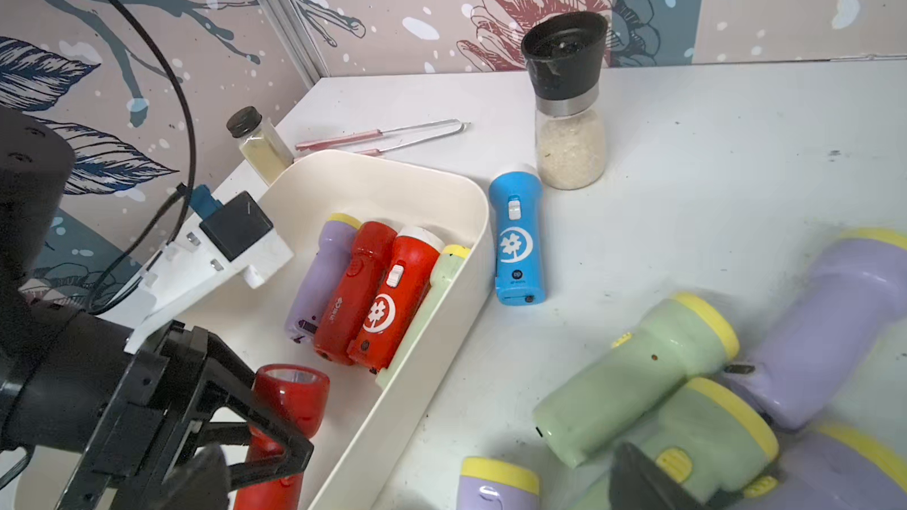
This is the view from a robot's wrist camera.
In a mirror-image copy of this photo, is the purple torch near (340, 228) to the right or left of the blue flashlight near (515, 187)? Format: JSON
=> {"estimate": "right"}
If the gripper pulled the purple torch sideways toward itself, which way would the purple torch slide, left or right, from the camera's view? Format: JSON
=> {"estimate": "right"}
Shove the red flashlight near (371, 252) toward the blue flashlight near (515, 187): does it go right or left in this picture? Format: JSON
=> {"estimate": "right"}
